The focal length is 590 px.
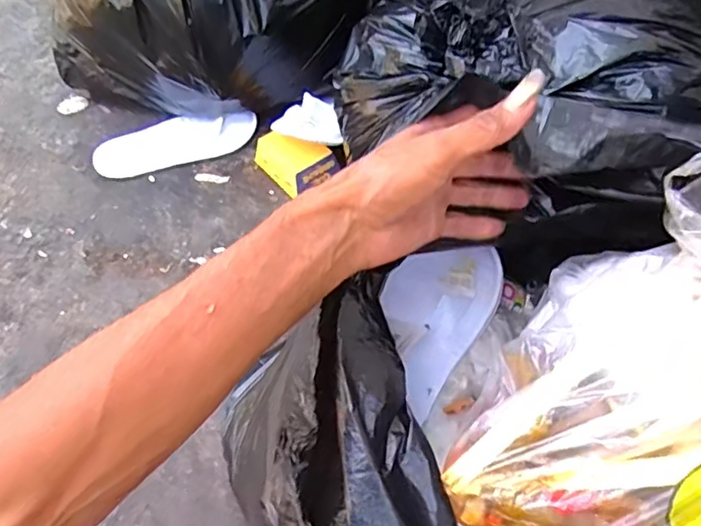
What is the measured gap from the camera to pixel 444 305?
58.2 centimetres

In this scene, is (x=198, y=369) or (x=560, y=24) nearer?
(x=198, y=369)

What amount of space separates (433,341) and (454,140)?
278mm

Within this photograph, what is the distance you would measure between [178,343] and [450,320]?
34.0cm

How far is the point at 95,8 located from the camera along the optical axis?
2.506 ft

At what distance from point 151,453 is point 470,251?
1.363ft

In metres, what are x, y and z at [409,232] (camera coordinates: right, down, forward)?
(0.037, -0.019, 0.366)

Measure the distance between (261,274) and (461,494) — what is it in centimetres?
15.6

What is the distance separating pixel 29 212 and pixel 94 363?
70.7 centimetres

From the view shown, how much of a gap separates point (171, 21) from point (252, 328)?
0.589 meters

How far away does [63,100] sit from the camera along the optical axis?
0.987 m

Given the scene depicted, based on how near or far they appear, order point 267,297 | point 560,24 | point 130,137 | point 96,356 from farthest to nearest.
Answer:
point 130,137
point 560,24
point 267,297
point 96,356

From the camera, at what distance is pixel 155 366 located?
28.7 cm

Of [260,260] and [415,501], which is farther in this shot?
[415,501]

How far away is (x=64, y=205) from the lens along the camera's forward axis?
884mm

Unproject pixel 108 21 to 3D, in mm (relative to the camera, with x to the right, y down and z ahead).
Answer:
(-325, -323, 782)

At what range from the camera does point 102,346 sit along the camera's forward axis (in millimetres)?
285

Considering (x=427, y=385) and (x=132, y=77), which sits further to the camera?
(x=132, y=77)

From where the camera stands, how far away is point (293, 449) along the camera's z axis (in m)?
0.402

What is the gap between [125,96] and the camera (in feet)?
3.099

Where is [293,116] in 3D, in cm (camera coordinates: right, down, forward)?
(-8.4, -21.7, 86.8)

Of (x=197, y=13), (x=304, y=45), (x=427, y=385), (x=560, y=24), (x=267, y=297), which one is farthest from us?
(x=304, y=45)

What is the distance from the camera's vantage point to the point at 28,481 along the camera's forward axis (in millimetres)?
256
